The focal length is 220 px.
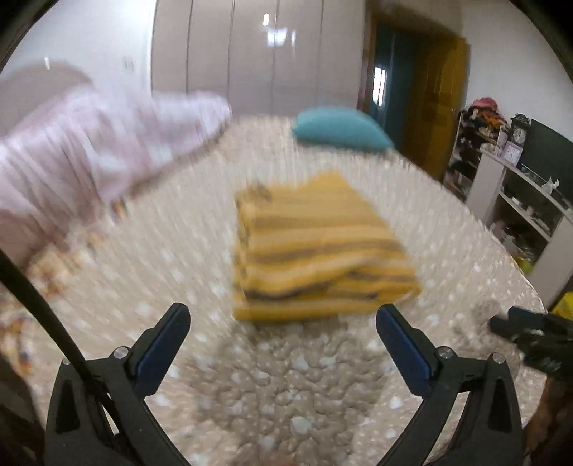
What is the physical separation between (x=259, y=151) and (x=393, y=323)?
717mm

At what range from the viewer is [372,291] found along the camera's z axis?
0.22 meters

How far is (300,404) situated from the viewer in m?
0.14

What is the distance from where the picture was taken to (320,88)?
175.4 cm

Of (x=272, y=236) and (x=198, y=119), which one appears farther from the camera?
(x=198, y=119)

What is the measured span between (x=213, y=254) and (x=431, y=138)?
302.5 centimetres

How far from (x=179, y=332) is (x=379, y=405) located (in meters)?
0.18

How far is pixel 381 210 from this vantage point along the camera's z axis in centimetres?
41.3

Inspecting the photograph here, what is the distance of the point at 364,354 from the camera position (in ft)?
0.60

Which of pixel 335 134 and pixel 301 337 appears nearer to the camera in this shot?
pixel 301 337

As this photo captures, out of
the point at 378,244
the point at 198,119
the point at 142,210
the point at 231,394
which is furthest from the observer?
the point at 198,119

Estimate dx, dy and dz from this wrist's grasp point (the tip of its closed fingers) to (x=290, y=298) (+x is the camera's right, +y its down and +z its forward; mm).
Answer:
(8, 23, 83)

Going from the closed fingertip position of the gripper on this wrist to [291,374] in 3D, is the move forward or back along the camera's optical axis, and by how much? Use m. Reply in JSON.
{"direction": "forward", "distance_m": 0.039}

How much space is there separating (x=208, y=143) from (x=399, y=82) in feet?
10.40

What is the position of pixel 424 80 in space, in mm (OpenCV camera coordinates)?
(1964, -2220, 1954)

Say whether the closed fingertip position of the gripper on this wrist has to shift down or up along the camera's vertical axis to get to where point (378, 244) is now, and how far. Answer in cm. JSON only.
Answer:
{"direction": "up", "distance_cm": 3.0}

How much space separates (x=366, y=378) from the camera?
163mm

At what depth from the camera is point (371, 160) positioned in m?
0.72

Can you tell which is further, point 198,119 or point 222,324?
point 198,119

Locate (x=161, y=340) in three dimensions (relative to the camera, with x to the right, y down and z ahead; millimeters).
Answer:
(-51, 42, 75)

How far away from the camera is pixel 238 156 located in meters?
0.65

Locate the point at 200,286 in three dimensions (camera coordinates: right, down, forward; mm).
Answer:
(-99, 56, 247)

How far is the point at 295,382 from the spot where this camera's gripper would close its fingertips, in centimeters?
9.5

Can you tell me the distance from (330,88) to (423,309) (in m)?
2.22

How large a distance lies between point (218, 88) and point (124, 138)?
181.8cm

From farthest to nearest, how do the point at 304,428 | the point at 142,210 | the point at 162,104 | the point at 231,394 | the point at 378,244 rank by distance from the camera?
the point at 162,104 → the point at 142,210 → the point at 378,244 → the point at 231,394 → the point at 304,428

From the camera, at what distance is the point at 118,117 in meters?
0.37
